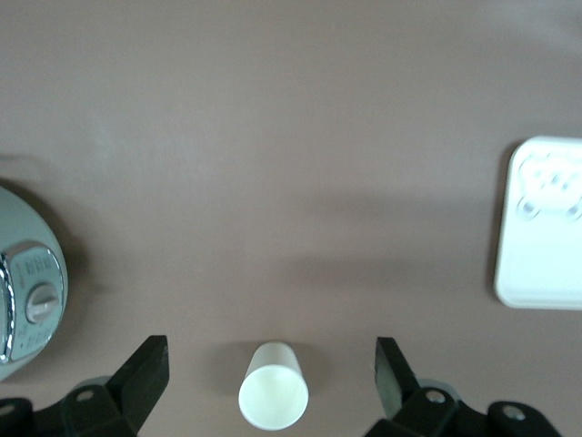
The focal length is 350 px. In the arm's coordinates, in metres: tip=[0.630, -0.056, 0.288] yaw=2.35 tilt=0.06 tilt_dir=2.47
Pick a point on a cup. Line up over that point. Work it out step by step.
Cup: pixel (272, 399)
Spot straight below the gripper: (273, 253)
Offset right in the image ~ -0.005 m
Offset up in the image ~ -0.147 m
Image right, in the arm's axes = (cos(yaw), sin(yaw)) = (cos(2.35), sin(2.35)) = (-0.703, 0.711)
Image up, in the arm's axes = (-sin(yaw), cos(yaw)) = (-0.711, -0.703)
Move = offset right * image right + offset up * image up = -0.005 * (-0.703, 0.711) + (-0.147) * (-0.711, -0.703) = (0.108, 0.100) m
New position = tip + move = (0.630, -0.056) + (0.108, 0.100) = (0.738, 0.044) m
Distance to move = sqrt(0.108**2 + 0.100**2) = 0.147 m
Already lined up (within 0.02 m)? 0.147 >= 0.02, so no
